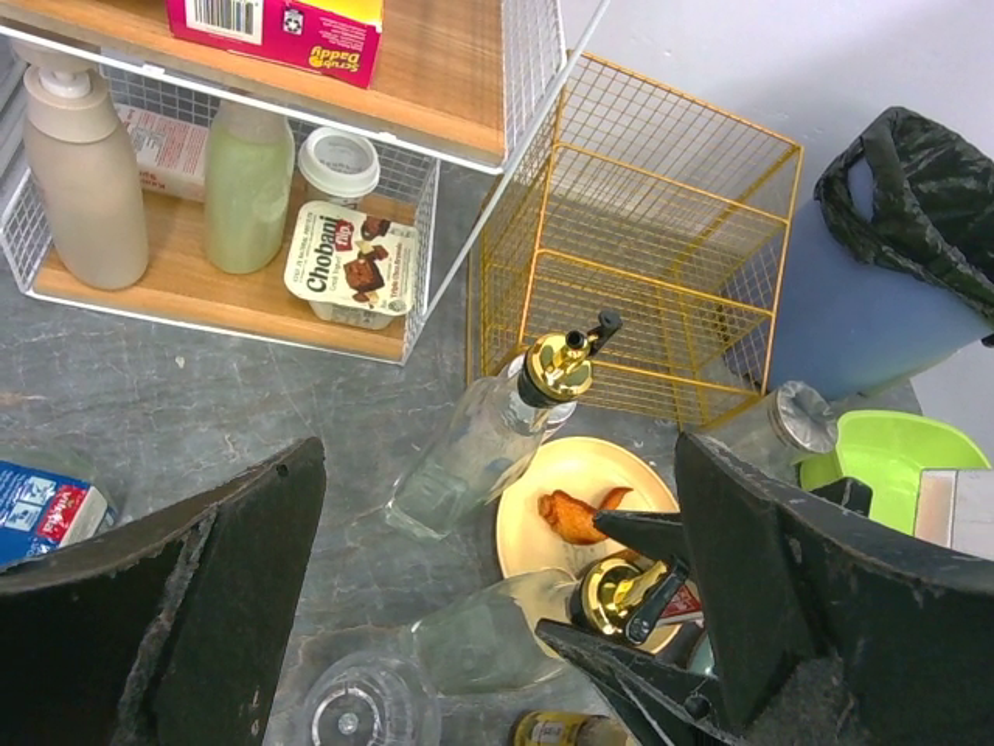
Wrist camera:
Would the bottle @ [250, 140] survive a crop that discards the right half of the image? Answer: yes
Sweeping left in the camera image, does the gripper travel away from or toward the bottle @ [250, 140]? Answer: toward
